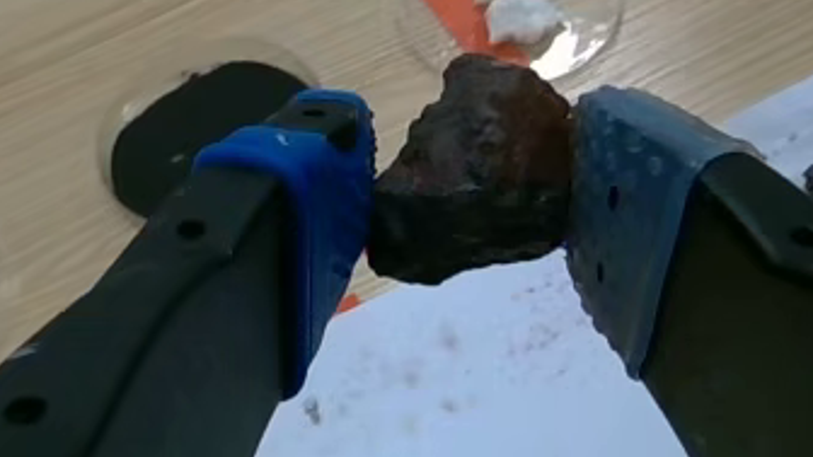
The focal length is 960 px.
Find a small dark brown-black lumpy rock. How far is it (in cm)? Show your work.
Location: (475, 189)
Edges: (464, 270), (485, 56)
Size in the image = sqrt((485 - 464)^2 + (270 - 56)^2) = 215 px
Real size ≈ 3.5 cm
Depth = focal length * real size / size in the image = 960 * 3.5 / 215 = 15.6 cm
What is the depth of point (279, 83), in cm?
38.0
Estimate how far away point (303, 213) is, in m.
0.119
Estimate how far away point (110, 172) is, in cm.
36.8
